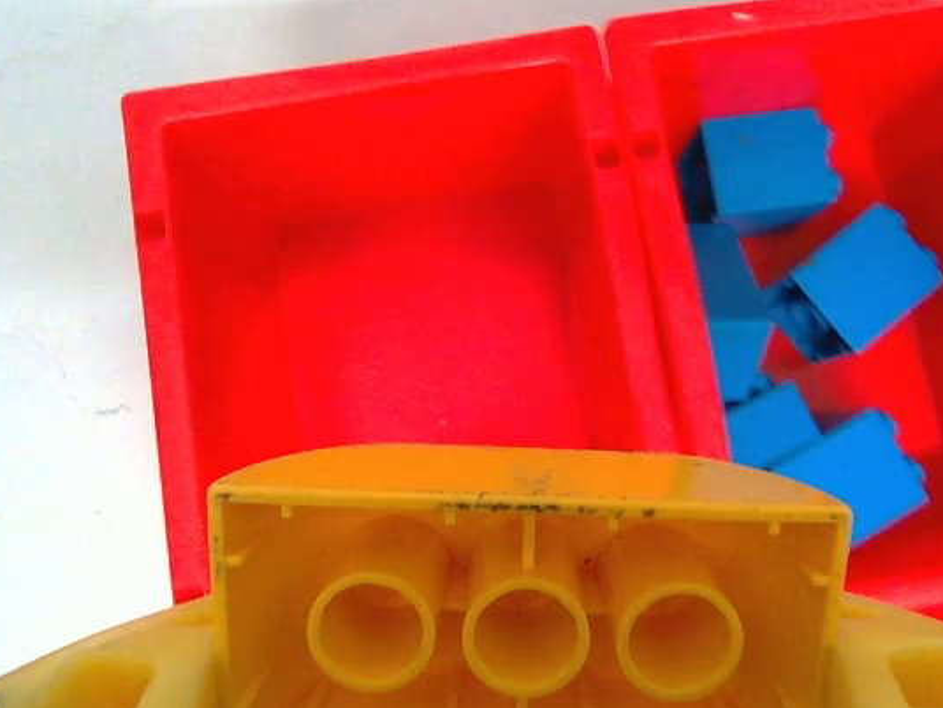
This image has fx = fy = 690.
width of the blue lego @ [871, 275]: 3.3 centimeters
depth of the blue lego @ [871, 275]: 21.5 centimeters
